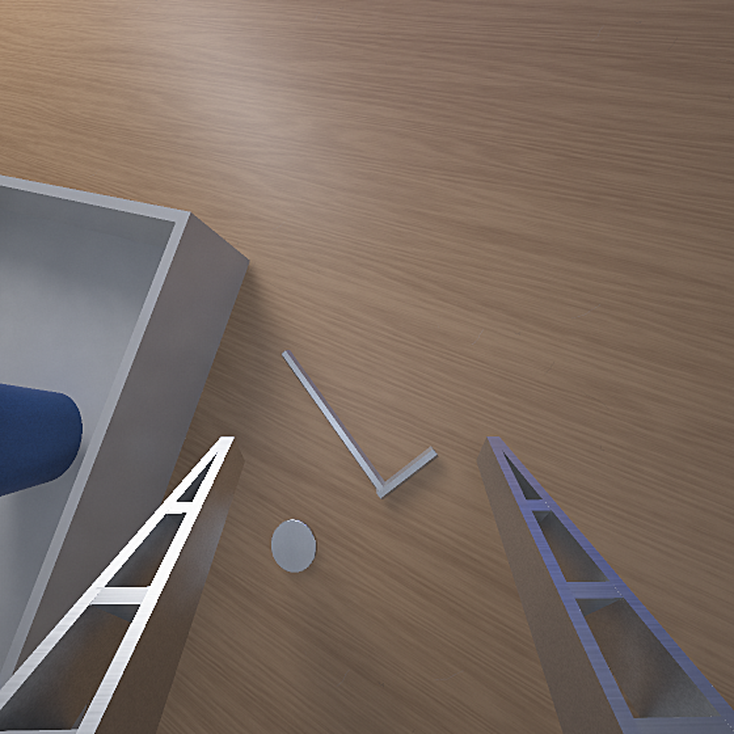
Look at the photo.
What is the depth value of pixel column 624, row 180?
5.1 inches
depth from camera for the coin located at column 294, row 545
5.3 inches
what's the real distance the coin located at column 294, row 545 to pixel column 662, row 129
10.0 inches
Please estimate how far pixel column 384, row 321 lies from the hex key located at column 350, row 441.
2.4 inches
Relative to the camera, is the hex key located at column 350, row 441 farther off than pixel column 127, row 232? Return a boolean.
false
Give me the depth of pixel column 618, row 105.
5.3 inches
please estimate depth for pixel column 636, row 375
4.6 inches
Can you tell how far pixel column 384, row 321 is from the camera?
5.6 inches
